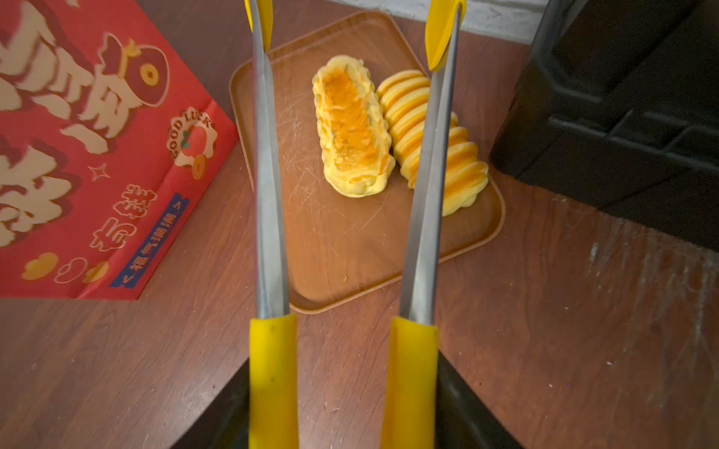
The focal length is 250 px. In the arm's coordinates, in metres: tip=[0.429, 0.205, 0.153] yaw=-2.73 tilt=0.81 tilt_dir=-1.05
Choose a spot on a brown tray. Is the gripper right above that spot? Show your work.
Brown tray: pixel (345, 234)
Going straight down, the gripper lands at: (366, 337)
Offset right in the image ≈ -0.019 m
Offset up in the image ≈ 0.088 m
Image right, in the arm's axes = (cos(yaw), sin(yaw)) = (cos(-2.73), sin(-2.73)) = (-0.916, -0.400)
Image up, in the arm's axes = (-sin(yaw), cos(yaw)) = (0.400, -0.916)
Move = offset right × image right + offset up × image up = -0.019 × (-0.916, -0.400) + 0.088 × (0.400, -0.916) = (0.053, -0.073) m
Target = tip + move = (0.429, 0.205) + (0.053, -0.073) = (0.482, 0.132) m
Distance to move = √(0.053² + (-0.073)²) = 0.090 m
Lined up (within 0.02 m)? 0.090 ≥ 0.02, so no
